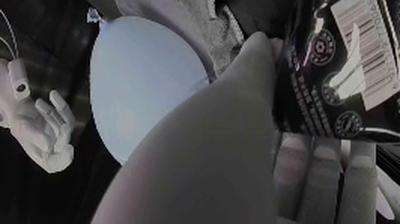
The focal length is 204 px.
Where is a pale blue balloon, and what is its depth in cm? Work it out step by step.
Pixel: (148, 88)
Edge pixels: (92, 113), (176, 33)
Apparent span = √((176 − 92)² + (113 − 33)²) = 116 px
Real span ≈ 14.0 cm
Distance from the camera = focal length × real span / apparent span = 204 × 14.0 / 116 = 24.6 cm
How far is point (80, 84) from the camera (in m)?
1.16
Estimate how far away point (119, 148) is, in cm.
24.1
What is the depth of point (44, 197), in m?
1.08
